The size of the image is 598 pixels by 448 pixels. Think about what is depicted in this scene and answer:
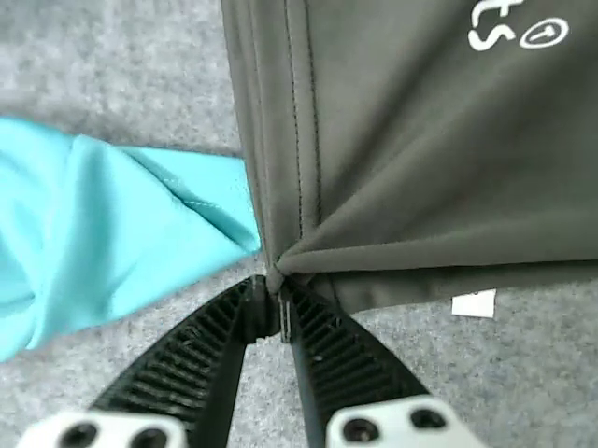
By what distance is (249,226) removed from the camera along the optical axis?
13.7 centimetres

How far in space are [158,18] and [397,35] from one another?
0.07 metres

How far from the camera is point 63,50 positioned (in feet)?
0.46

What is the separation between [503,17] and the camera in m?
0.12

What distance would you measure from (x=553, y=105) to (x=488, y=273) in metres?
0.05

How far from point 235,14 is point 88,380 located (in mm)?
140

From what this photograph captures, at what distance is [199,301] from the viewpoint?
0.15 metres

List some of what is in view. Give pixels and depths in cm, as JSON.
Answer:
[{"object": "turquoise shirt", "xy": [103, 216], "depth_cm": 13.5}, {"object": "white label", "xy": [474, 304], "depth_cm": 14.5}]

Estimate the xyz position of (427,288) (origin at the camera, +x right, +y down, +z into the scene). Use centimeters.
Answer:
(4.6, 2.3, 14.1)

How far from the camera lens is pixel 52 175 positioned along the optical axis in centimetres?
13.1

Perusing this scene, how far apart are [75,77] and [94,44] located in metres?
0.01

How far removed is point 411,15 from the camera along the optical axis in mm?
125

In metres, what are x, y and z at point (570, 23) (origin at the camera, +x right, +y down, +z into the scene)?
(0.080, -0.055, 0.120)

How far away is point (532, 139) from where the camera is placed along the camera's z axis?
130mm

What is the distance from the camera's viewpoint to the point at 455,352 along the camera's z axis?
149 millimetres
